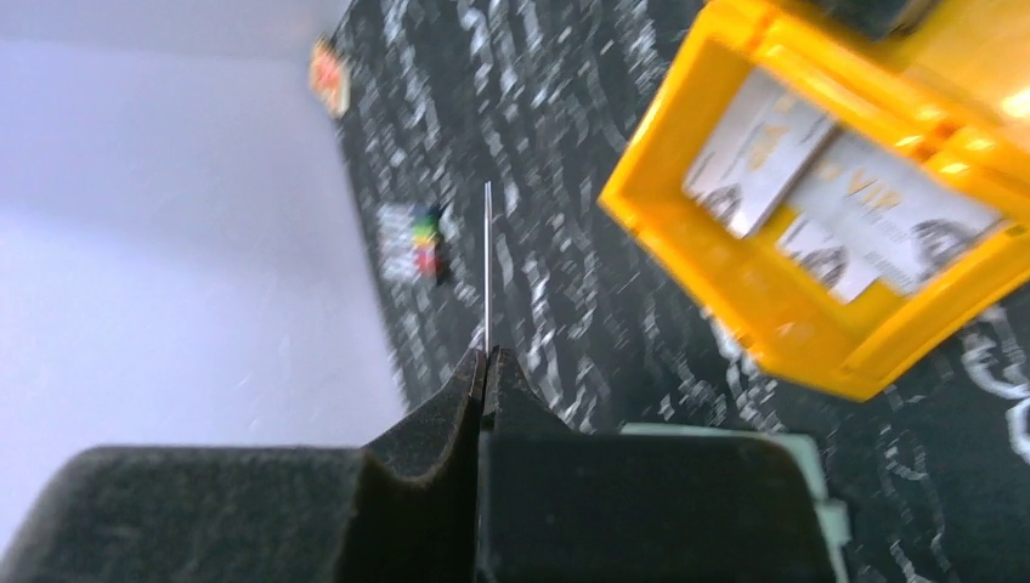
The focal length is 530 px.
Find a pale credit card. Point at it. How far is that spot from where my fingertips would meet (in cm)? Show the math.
Where the fingertips would meet: at (488, 359), depth ≈ 14.9 cm
Pale credit card: at (774, 128), depth ≈ 29.0 cm
Forward = object depth - fingertip depth = 29.0 - 14.9 = 14.1 cm
Right of the fingertips ≈ 15.1 cm
Down from the fingertips ≈ -11.1 cm
Total distance = √(forward² + right² + down²) = √(14.1² + 15.1² + (-11.1)²) = 23.5 cm
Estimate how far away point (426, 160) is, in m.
0.628
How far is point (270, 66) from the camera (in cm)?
84.0
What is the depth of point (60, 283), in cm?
64.1
